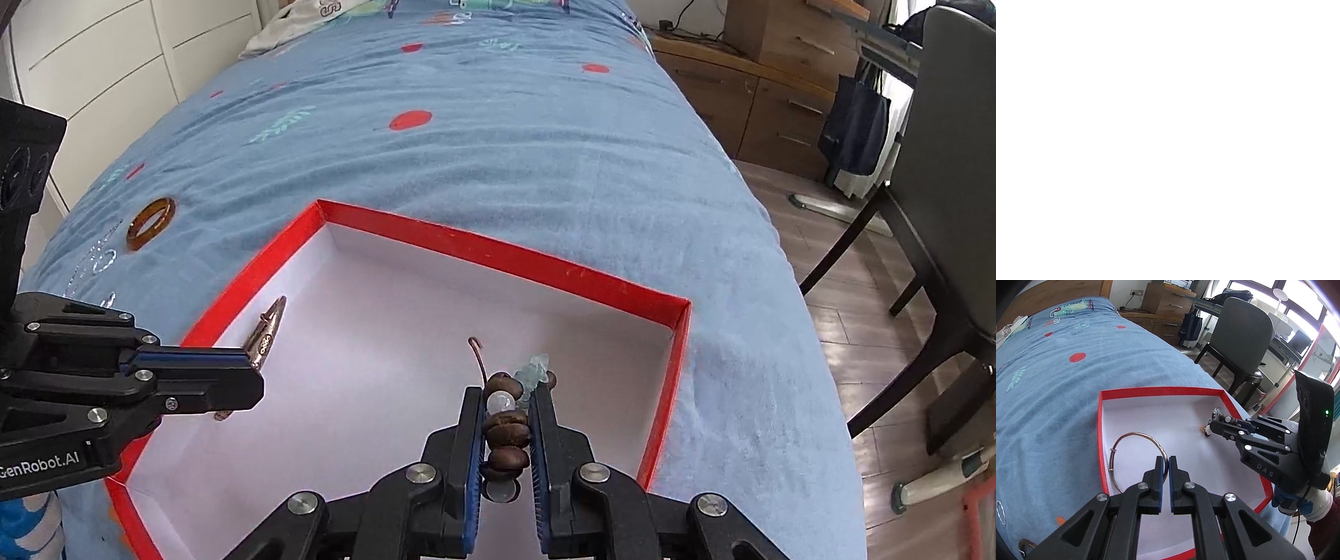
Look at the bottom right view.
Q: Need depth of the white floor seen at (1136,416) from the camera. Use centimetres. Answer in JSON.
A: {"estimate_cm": 18.6}
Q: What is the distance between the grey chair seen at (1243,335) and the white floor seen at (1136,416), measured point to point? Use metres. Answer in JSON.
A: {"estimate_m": 0.818}
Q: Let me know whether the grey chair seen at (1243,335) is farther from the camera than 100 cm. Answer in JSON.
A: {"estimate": false}
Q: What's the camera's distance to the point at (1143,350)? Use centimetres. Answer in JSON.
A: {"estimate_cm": 30.6}
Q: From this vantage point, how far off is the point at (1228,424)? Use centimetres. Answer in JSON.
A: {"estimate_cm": 15.5}
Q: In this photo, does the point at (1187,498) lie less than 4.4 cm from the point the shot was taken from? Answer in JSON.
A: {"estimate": false}
